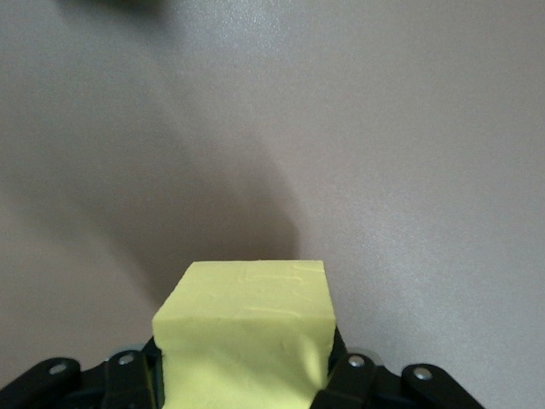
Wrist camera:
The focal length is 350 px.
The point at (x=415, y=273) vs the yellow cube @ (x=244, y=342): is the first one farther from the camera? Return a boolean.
true
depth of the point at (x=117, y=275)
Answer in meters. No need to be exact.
0.20 m
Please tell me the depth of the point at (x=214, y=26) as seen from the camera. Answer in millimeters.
176 mm
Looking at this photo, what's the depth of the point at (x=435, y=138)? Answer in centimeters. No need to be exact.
18 cm
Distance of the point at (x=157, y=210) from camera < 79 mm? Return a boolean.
false
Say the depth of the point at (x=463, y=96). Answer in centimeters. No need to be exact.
18 cm
